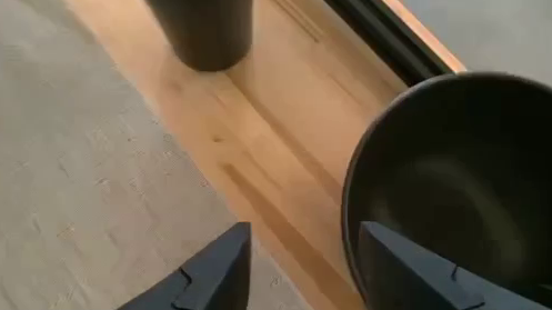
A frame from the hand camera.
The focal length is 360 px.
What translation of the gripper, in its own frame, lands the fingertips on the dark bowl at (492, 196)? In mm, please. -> 120 mm to the right, 32 mm down, 102 mm forward.
